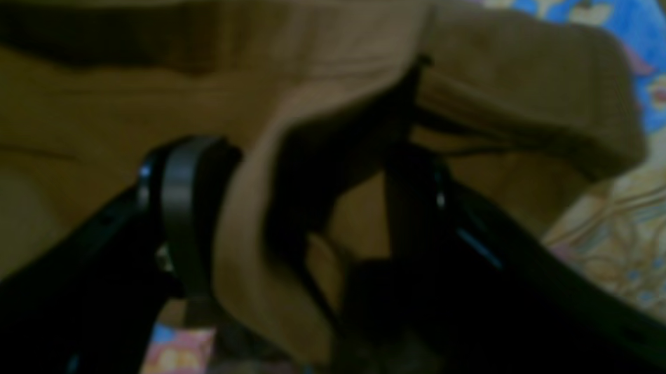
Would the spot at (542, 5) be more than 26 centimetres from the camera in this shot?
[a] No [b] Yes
[a] No

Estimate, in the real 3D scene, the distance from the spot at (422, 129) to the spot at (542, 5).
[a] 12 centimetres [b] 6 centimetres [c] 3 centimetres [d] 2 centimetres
[b] 6 centimetres

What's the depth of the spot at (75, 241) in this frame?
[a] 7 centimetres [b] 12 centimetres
[a] 7 centimetres

